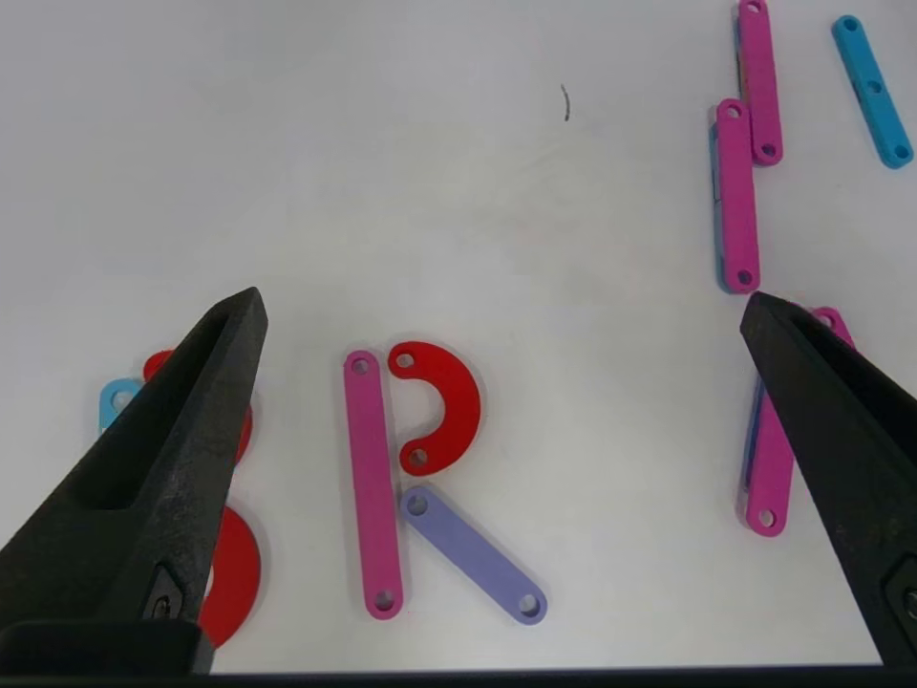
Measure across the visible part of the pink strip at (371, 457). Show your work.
True size ≈ 13.1 cm
Endpoints: (361, 349), (386, 619)
Size in pixels = √((386 - 361)² + (619 - 349)²) = 271 px
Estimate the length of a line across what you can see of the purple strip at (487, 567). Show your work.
True size ≈ 8.9 cm
Endpoints: (405, 492), (543, 618)
Size in pixels = √((543 - 405)² + (618 - 492)²) = 187 px
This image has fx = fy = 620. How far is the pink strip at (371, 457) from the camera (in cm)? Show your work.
Depth = focal length × true size / size in pixels = 620 × 13.1 / 271 = 30.0 cm
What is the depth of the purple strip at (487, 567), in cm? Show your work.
Depth = focal length × true size / size in pixels = 620 × 8.9 / 187 = 29.5 cm
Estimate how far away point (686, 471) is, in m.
0.324
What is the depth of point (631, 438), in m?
0.327
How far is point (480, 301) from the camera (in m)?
0.342
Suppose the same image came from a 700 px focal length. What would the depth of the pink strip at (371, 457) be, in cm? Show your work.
Depth = focal length × true size / size in pixels = 700 × 13.1 / 271 = 33.8 cm
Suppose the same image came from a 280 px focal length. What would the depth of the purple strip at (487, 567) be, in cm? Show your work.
Depth = focal length × true size / size in pixels = 280 × 8.9 / 187 = 13.3 cm
